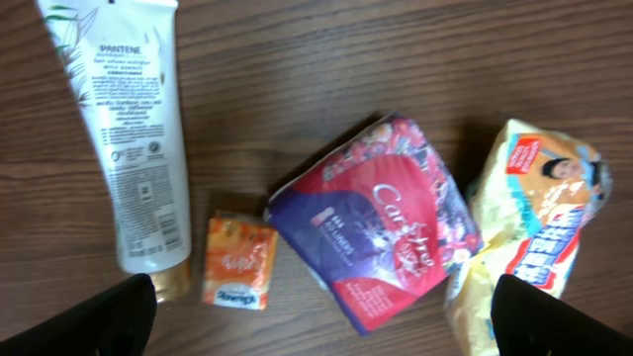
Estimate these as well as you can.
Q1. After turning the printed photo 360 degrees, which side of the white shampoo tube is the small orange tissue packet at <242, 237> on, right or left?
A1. right

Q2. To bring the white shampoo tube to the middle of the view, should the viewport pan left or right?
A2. left

